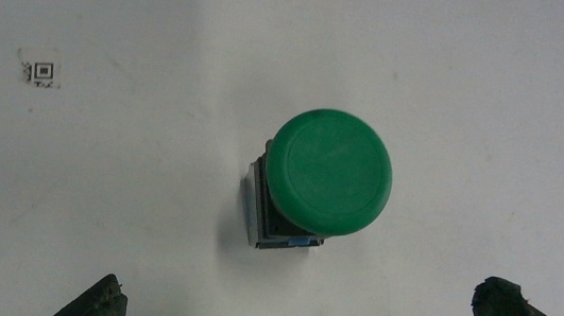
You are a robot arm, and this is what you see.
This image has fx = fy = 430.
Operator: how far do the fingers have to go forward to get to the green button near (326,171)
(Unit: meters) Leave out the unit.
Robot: 0.029
